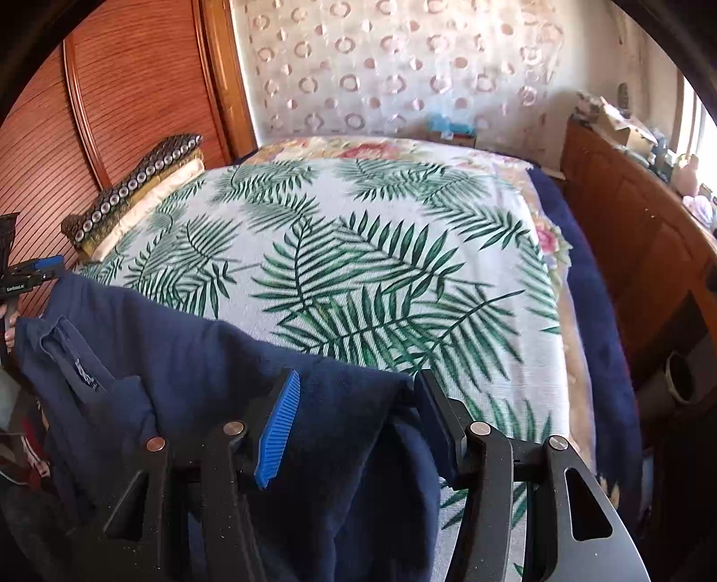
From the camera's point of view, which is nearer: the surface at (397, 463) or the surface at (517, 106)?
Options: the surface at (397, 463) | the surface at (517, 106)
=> the surface at (397, 463)
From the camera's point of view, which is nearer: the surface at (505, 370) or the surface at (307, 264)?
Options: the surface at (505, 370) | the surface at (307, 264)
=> the surface at (505, 370)
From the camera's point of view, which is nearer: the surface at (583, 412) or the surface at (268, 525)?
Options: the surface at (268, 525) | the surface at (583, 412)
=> the surface at (268, 525)
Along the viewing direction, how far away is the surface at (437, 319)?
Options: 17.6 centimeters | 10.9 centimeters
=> 17.6 centimeters
